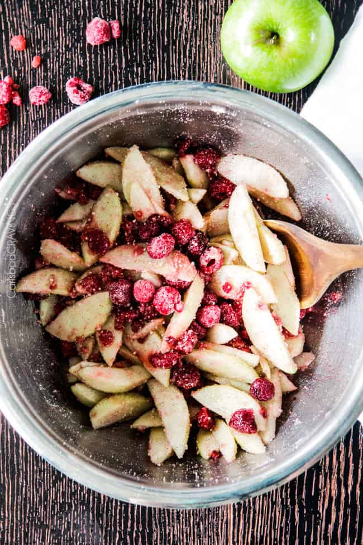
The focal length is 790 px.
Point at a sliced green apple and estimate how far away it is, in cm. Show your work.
Pixel: (265, 331)
Edges: (245, 292), (289, 373)
Apparent span = sqrt((289 - 245)^2 + (373 - 292)^2) = 92 px
Real span ≈ 6.4 cm
Distance = focal length * real span / apparent span = 790 * 6.4 / 92 = 55.0 cm
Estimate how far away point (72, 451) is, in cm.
52.9
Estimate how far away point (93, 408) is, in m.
0.56
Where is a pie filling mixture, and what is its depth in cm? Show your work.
Pixel: (173, 297)
Edges: (130, 147), (227, 460)
Apparent span = sqrt((227 - 130)^2 + (460 - 147)^2) = 328 px
Real span ≈ 23.0 cm
Distance = focal length * real span / apparent span = 790 * 23.0 / 328 = 55.4 cm
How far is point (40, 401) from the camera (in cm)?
54.2
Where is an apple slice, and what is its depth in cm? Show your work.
Pixel: (149, 264)
Edges: (103, 255), (195, 271)
Apparent span = sqrt((195 - 103)^2 + (271 - 255)^2) = 93 px
Real span ≈ 6.6 cm
Distance = focal length * real span / apparent span = 790 * 6.6 / 93 = 56.1 cm
